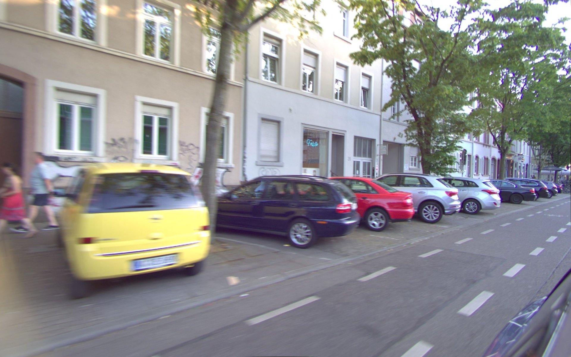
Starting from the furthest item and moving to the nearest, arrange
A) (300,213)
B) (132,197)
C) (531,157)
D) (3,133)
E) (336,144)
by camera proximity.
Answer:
(531,157) → (336,144) → (3,133) → (300,213) → (132,197)

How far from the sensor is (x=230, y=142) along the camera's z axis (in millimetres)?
11437

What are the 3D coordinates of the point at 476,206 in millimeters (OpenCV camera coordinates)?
(8031, 1260, 12155)

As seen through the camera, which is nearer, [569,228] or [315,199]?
[315,199]

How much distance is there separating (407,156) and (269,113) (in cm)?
1260

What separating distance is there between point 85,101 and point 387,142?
1849 cm

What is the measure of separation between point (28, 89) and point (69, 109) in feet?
3.89

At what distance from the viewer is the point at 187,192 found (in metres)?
4.14

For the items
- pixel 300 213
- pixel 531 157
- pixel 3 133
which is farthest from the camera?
pixel 531 157

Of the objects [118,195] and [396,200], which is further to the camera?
[396,200]

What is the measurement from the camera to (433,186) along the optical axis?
389 inches

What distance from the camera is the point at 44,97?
305 inches

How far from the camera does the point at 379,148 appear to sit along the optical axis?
18.0 metres

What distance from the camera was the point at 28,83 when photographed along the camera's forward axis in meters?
7.55

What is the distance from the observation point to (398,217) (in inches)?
317

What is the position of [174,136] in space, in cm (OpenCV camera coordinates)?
(-364, -125, 1001)

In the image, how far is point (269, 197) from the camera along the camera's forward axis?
658 centimetres

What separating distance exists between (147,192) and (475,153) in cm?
3281

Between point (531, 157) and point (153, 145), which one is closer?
point (153, 145)

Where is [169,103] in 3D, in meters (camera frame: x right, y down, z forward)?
(-3.77, -2.30, 9.87)

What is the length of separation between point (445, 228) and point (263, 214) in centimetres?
568

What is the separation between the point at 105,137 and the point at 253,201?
5257 millimetres

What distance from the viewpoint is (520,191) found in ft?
57.5
